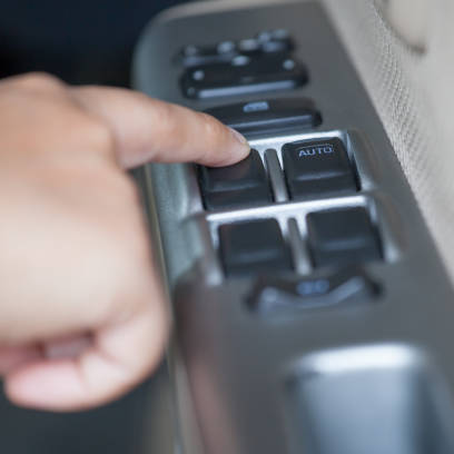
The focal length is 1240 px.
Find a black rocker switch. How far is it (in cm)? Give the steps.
Position in the image: (244, 76)
Opposite edges: (180, 84), (305, 69)
Apparent size = √((305 - 180)² + (84 - 69)²) = 126 px
Physical size ≈ 4.3 cm
Depth = focal length · physical size / apparent size = 1240 · 4.3 / 126 = 42.3 cm
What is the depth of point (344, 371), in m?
0.324
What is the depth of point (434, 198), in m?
0.373
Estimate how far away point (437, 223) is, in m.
0.370
